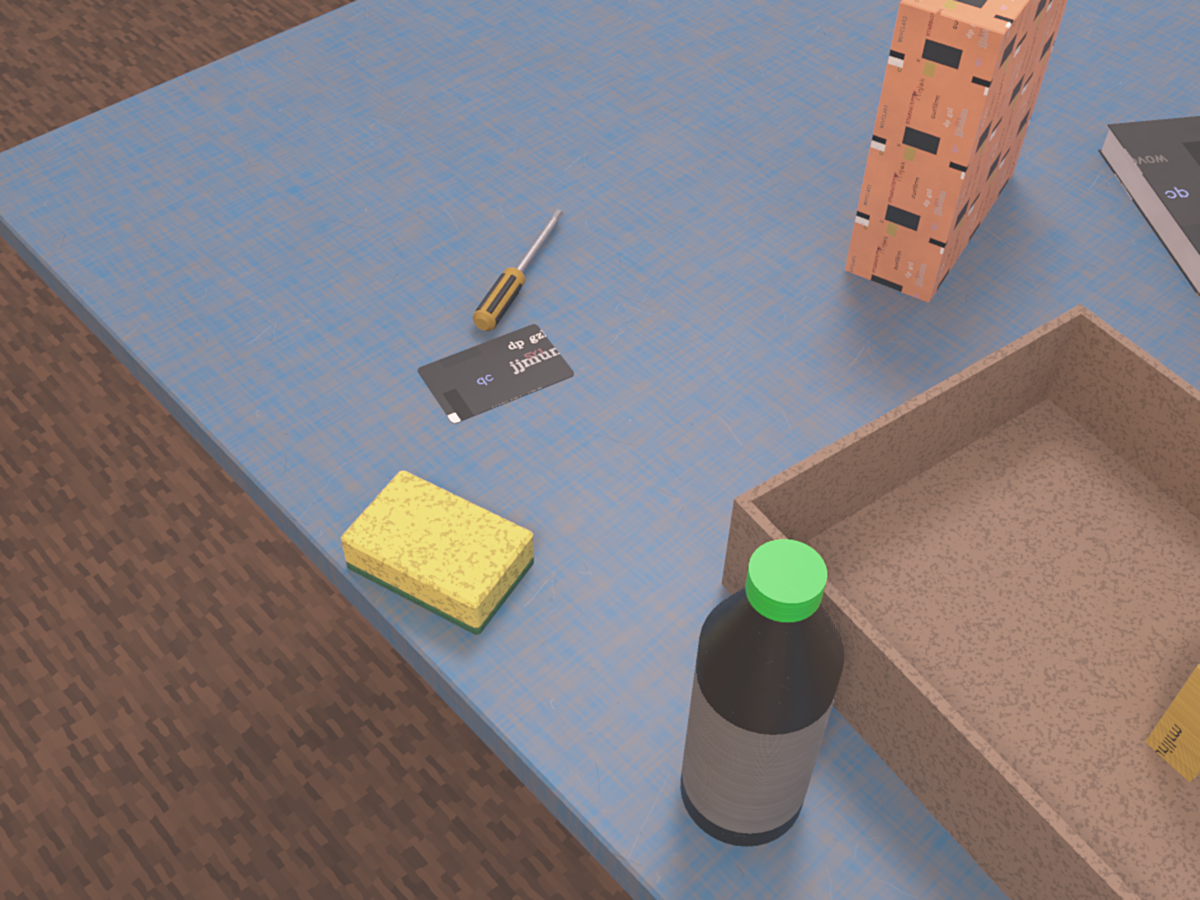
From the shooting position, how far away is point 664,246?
902 mm

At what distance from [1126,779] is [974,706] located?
79 mm

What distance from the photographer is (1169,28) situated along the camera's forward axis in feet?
3.60

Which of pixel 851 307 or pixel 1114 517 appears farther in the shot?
pixel 851 307

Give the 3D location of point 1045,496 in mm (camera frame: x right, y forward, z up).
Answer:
(260, 756, -27)

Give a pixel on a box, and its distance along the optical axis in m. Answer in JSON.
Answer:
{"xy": [947, 133], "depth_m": 0.775}

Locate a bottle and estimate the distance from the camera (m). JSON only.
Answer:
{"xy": [761, 698], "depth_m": 0.519}

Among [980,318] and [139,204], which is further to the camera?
[139,204]

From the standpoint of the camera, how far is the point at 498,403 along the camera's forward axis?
0.80 meters

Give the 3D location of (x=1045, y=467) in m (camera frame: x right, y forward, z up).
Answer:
(0.265, 0.771, -0.010)

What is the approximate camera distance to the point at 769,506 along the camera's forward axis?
26.57 inches

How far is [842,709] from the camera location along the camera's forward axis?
2.164 ft

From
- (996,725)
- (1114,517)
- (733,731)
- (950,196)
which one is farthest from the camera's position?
(950,196)

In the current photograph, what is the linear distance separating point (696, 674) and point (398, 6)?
75.6 centimetres

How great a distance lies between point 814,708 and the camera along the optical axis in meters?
0.53

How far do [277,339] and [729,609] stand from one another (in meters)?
0.43

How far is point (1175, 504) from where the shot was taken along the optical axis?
2.472ft

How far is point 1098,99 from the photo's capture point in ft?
3.37

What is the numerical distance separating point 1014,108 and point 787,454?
11.18 inches
